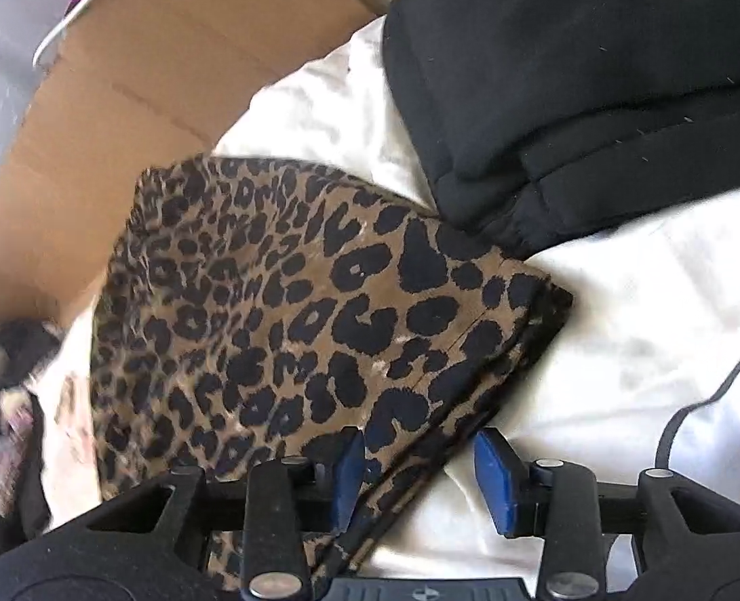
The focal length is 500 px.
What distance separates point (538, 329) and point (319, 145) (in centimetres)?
20.8

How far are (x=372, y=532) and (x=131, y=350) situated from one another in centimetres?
26.4

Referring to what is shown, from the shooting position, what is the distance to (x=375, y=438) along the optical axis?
180mm

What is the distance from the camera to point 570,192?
16.6cm

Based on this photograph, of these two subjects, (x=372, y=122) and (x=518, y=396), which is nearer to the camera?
(x=518, y=396)

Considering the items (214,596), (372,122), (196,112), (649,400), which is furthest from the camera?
(196,112)

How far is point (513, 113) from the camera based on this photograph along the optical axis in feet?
0.577

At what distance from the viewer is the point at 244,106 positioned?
18.34 inches

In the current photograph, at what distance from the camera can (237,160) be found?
1.135ft

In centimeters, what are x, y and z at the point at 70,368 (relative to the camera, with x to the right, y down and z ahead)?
(-37.6, 7.9, 54.3)

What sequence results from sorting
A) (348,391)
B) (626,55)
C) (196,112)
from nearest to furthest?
(626,55), (348,391), (196,112)

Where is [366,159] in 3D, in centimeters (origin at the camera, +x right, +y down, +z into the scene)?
(-0.3, -8.0, 27.7)

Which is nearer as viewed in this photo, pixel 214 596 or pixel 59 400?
pixel 214 596

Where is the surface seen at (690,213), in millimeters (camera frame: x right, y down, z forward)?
(108, -31, 144)

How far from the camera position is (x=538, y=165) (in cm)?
17.3

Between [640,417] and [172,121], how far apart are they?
505 millimetres

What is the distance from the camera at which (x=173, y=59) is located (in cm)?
41.0

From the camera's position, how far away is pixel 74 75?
1.350 ft

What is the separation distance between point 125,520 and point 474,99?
7.71 inches

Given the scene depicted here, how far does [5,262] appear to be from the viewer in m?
0.674

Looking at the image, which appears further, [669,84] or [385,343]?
[385,343]

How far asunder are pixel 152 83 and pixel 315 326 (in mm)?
361

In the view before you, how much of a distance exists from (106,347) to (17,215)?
15.28 inches
